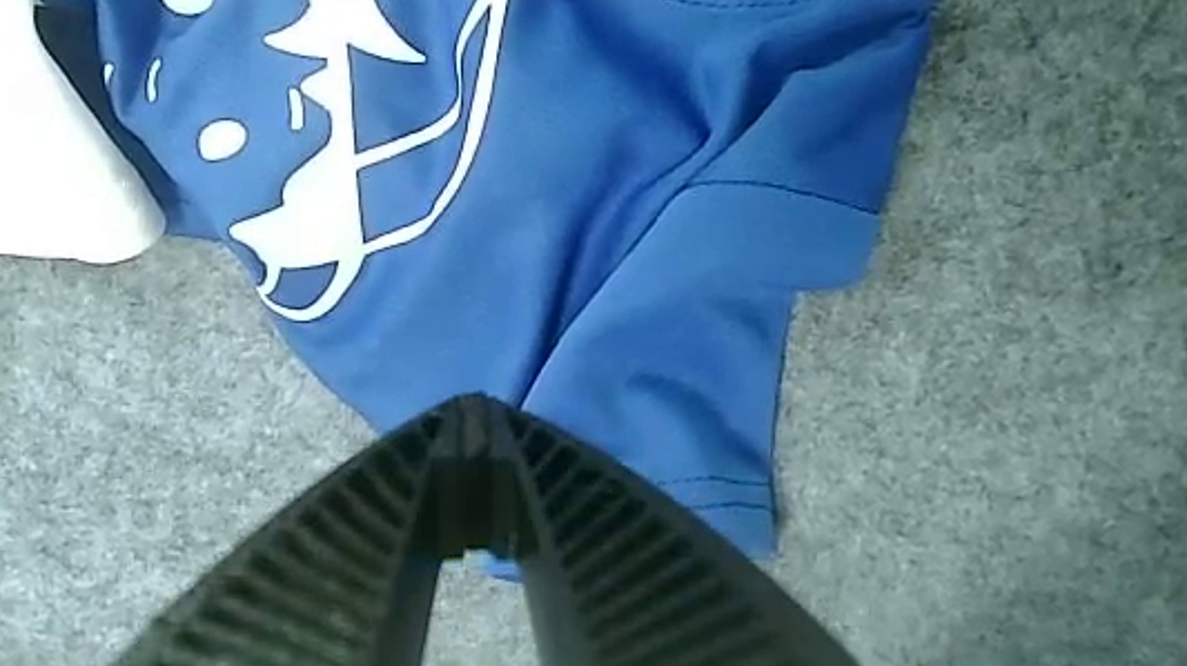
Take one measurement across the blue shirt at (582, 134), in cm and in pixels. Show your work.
Actual span ≈ 17.9 cm
Opposite edges: (112, 134), (898, 134)
Apparent span = 898 - 112 = 786 px
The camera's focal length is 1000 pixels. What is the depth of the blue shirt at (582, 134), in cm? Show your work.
Depth = focal length · actual span / apparent span = 1000 · 17.9 / 786 = 22.8 cm
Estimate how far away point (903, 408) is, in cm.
23.8
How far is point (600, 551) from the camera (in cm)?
10.0
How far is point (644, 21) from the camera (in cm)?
23.1
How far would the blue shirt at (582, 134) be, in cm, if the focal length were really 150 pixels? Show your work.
Depth = focal length · actual span / apparent span = 150 · 17.9 / 786 = 3.4 cm
